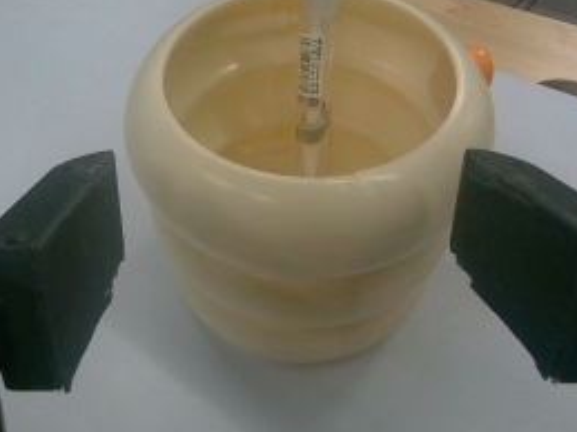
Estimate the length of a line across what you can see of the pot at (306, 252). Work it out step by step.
True size ≈ 10.4 cm
Edge pixels: (172, 30), (433, 267)
Size in pixels = √((433 − 172)² + (267 − 30)²) = 353 px
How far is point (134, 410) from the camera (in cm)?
17.4
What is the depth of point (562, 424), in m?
0.167
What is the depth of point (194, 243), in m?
0.123
